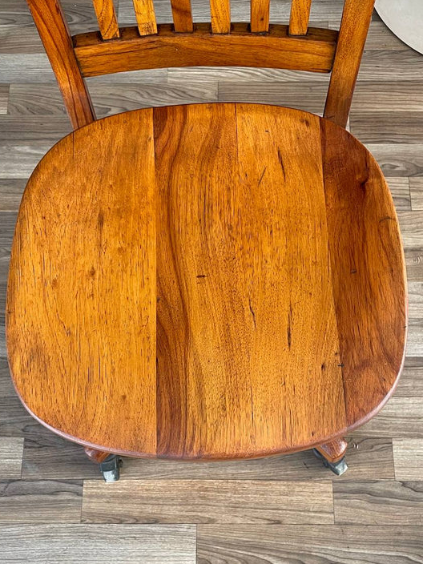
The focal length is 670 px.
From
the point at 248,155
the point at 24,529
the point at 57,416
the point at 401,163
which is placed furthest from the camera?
the point at 401,163

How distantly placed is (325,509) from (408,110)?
2.82 feet

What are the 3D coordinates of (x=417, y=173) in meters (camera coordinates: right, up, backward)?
(0.43, 0.23, -1.41)

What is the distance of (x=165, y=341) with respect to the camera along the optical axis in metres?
0.78

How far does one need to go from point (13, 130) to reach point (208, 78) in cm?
45

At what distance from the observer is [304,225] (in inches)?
32.9

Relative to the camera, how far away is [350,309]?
786 millimetres

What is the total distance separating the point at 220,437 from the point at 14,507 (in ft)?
2.01

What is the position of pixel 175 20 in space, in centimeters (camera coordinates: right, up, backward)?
(-4, 32, -84)

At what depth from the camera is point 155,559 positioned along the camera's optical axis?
3.71 feet

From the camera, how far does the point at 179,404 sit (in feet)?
2.44

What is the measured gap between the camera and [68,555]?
1137mm

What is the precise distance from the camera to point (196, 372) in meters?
0.76

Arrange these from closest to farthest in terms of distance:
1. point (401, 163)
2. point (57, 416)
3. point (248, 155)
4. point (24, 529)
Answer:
point (57, 416) → point (248, 155) → point (24, 529) → point (401, 163)

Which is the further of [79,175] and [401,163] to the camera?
[401,163]

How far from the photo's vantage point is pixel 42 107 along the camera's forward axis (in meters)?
1.49

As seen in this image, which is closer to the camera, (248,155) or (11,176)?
(248,155)

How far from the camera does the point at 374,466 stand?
3.89 feet

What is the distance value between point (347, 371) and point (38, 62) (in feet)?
3.72

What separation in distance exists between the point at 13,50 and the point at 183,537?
113cm

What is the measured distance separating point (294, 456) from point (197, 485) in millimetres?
180

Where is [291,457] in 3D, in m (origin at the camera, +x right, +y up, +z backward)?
(0.14, -0.31, -1.20)

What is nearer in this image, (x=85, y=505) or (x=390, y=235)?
(x=390, y=235)
